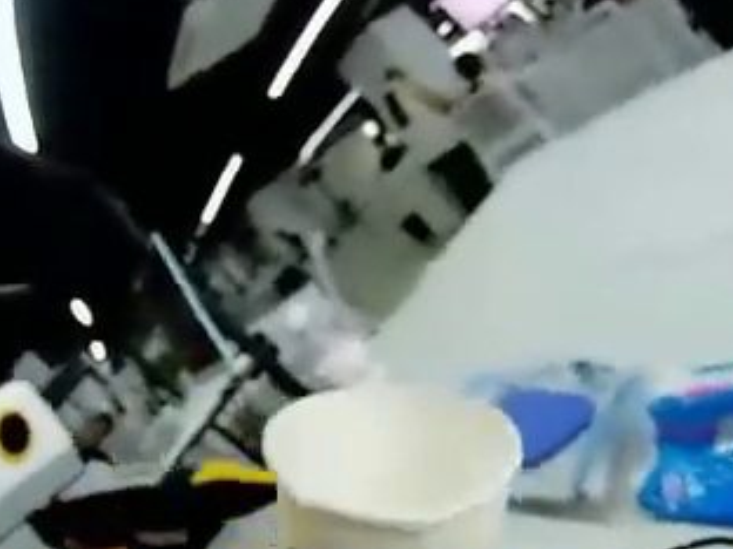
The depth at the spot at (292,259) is 4.8 m.
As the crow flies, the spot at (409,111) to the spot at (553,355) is 3.3 m.
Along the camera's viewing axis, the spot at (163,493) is 0.2 m out.
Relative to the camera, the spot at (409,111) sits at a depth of 3.5 m.
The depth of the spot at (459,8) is 3.3 m.
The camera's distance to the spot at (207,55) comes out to 3.2 m.
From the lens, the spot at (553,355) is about 0.4 m away.
